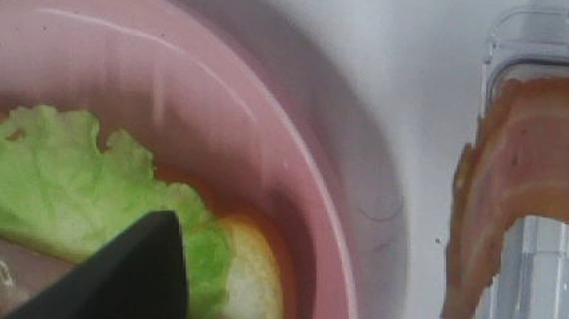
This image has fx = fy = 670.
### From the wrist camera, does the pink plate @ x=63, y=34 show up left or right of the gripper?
Left

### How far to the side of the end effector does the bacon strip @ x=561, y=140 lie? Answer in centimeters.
Right: 5.4 cm

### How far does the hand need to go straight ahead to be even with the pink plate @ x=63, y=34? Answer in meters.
0.116 m

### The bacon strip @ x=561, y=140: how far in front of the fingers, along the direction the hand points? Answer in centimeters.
7.6 cm

